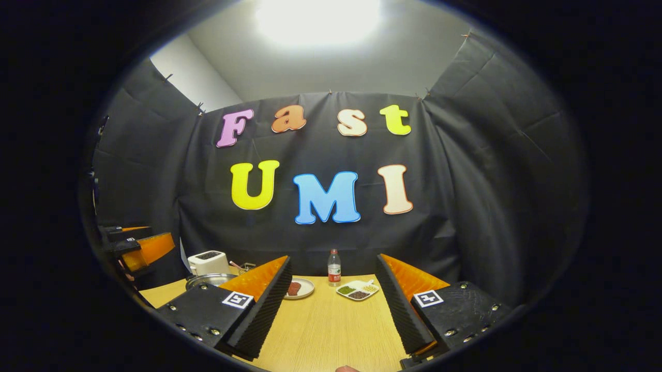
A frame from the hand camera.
* **camera depth of point (x=377, y=290):** 576 mm
* **camera-to-point (x=392, y=216) distance:** 808 mm
* **d_depth(point (x=392, y=161), point (x=259, y=289)):** 793 mm
* **distance camera to point (x=319, y=292):** 606 mm
* **dist point (x=377, y=290) to point (x=387, y=225):** 376 mm
* **depth of point (x=387, y=225):** 802 mm
* **point (x=299, y=251) camera depth:** 820 mm
